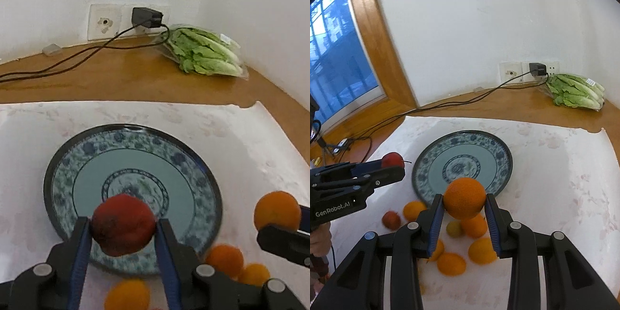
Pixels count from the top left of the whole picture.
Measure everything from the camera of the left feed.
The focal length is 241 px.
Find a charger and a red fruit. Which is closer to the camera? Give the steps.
Charger: pixel (146, 17), depth ≈ 47.6 cm
Red fruit: pixel (123, 223), depth ≈ 10.8 cm
Depths: 10.8 < 47.6
Closer: red fruit
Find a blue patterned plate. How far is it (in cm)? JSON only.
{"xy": [87, 161], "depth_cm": 25.2}
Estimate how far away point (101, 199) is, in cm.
22.6
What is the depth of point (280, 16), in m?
0.464
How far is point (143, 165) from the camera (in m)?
0.263
